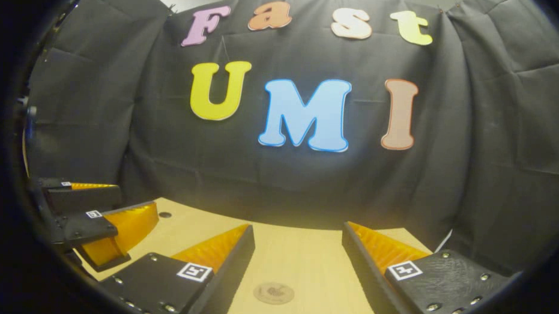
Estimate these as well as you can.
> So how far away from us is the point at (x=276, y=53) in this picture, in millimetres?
About 737 millimetres
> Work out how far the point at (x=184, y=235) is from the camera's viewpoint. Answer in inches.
About 21.3 inches
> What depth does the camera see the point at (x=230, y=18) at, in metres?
About 0.779 metres
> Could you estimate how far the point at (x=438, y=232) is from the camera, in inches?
About 22.4 inches
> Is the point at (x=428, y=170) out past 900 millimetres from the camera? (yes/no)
No
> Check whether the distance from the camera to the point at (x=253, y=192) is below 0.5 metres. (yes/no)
No
